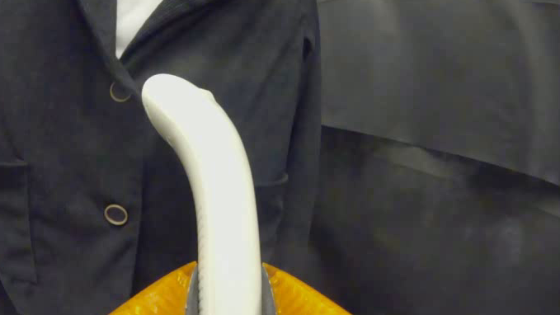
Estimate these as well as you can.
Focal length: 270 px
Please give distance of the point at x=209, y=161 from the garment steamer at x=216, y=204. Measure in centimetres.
2.5 cm
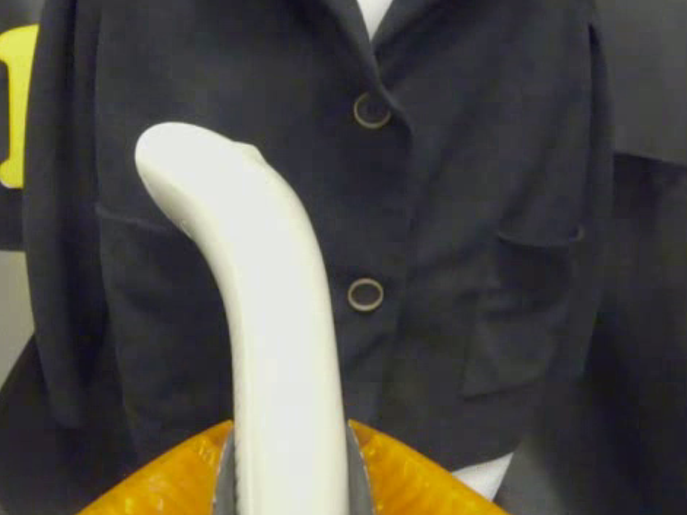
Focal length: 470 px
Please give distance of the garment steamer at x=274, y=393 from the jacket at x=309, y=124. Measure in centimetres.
18.0 cm
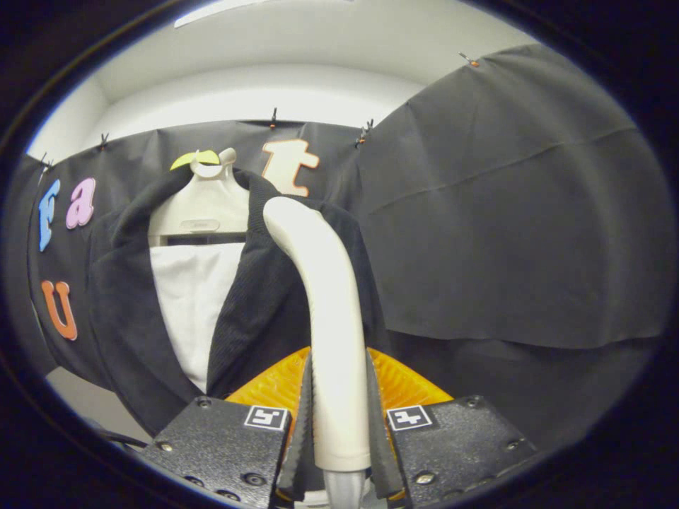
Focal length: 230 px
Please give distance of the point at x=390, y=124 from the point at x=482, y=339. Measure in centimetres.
74.8 cm
